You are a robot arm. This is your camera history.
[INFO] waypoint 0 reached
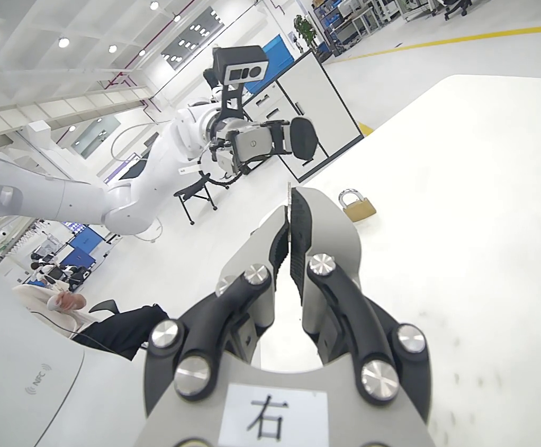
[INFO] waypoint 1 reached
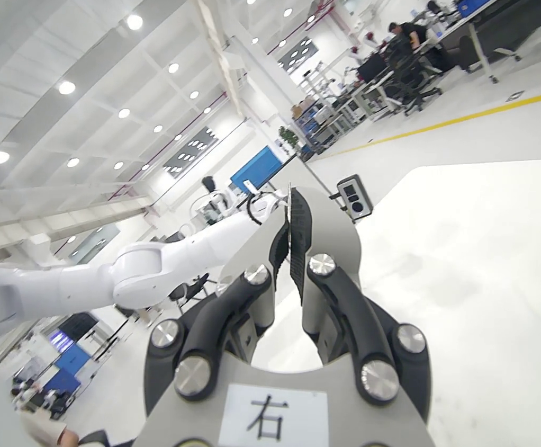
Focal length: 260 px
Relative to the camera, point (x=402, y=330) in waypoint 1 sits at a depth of 2.9 inches.
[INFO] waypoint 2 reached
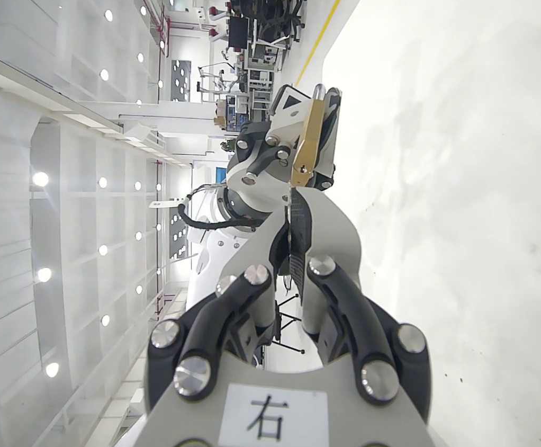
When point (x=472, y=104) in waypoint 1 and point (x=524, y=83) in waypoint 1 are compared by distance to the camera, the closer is point (x=524, y=83) in waypoint 1.
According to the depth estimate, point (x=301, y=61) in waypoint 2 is 138.8 inches from the camera.
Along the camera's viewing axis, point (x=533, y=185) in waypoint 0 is 10.2 inches out.
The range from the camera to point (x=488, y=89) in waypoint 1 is 92.4 inches.
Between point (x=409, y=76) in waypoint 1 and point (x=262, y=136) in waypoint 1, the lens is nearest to point (x=409, y=76) in waypoint 1.
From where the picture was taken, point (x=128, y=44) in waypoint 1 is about 131.8 inches away.
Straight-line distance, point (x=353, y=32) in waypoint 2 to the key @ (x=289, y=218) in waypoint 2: 18.0 inches.
